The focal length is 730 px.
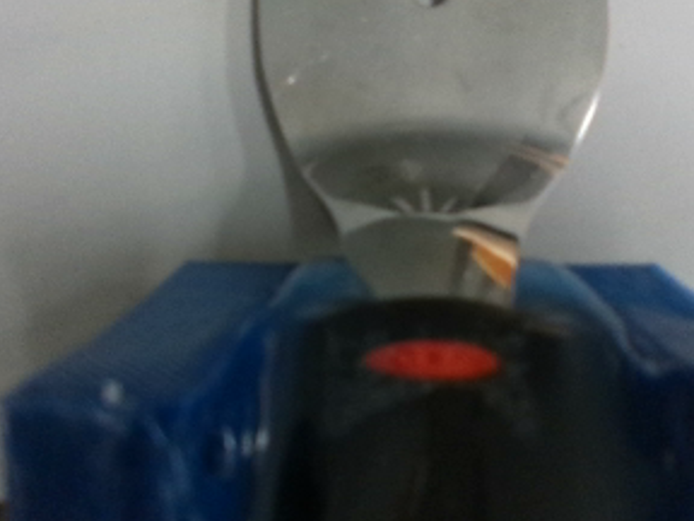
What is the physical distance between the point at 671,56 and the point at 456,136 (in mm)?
29

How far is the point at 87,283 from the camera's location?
93 millimetres

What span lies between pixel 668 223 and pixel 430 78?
0.033 metres

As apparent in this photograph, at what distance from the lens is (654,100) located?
8.9cm

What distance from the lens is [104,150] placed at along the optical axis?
3.71 inches

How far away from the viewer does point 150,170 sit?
93 millimetres

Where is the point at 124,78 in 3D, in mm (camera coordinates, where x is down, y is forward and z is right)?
(-23, 95, -28)

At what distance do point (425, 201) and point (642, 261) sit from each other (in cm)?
2.7

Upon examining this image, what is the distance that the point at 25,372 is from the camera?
0.092 meters

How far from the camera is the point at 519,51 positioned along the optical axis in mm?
88

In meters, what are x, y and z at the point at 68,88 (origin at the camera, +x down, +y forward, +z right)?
(-0.022, 0.096, -0.035)

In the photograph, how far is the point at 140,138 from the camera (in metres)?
0.094

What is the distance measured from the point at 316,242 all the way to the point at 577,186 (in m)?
0.032

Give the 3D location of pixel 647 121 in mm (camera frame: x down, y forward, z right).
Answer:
(-17, 89, 36)

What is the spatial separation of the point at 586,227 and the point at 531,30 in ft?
0.081

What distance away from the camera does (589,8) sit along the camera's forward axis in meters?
0.089

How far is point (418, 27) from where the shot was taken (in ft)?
0.288

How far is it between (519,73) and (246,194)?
0.119ft
